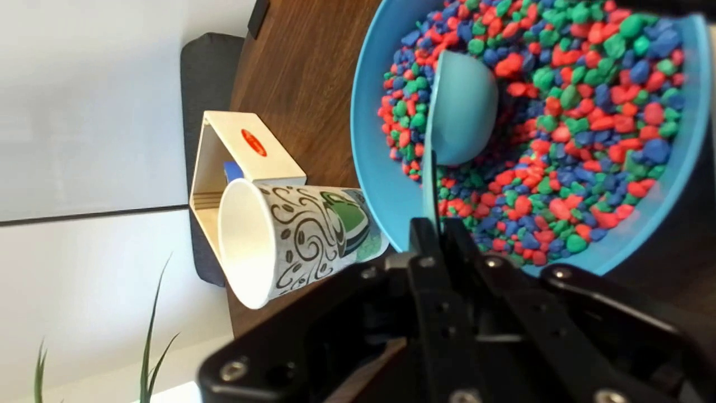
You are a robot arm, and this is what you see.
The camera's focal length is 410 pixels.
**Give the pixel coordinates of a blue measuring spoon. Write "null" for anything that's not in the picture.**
(x=464, y=112)

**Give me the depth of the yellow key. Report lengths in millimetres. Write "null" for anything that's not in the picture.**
null

